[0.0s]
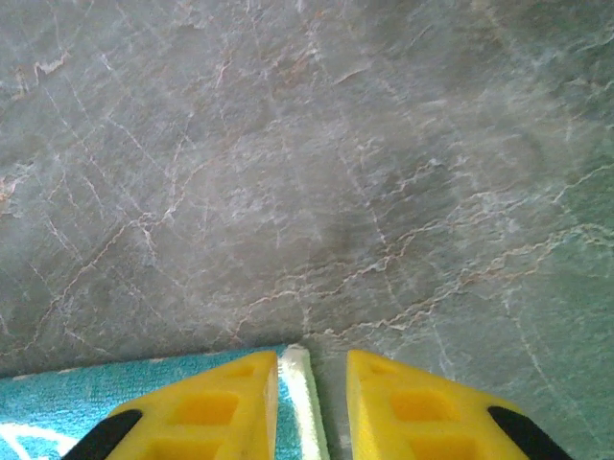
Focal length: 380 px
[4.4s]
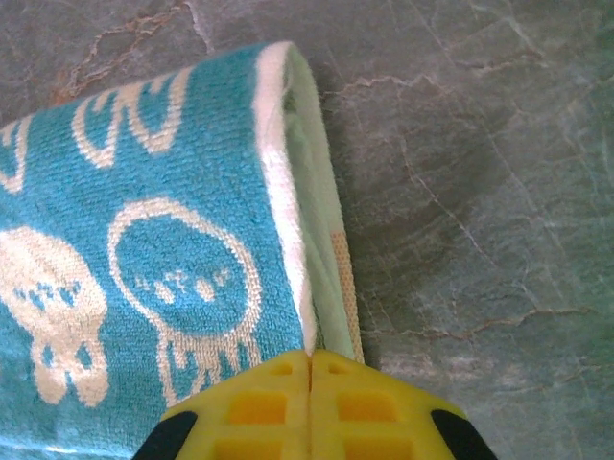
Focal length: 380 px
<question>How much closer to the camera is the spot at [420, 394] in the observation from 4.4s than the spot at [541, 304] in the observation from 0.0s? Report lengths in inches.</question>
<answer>1.5</answer>
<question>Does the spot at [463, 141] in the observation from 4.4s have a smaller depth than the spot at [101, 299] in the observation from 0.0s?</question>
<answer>Yes.</answer>
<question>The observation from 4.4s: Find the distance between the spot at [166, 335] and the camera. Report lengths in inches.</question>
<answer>4.5</answer>
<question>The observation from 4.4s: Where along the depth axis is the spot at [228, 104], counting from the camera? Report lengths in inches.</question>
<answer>3.4</answer>
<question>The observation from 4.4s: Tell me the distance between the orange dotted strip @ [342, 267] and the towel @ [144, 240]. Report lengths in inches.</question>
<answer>2.2</answer>
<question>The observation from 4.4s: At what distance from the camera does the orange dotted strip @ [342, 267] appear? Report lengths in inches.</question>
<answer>4.0</answer>
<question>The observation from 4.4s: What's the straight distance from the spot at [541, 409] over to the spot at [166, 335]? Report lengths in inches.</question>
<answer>4.3</answer>
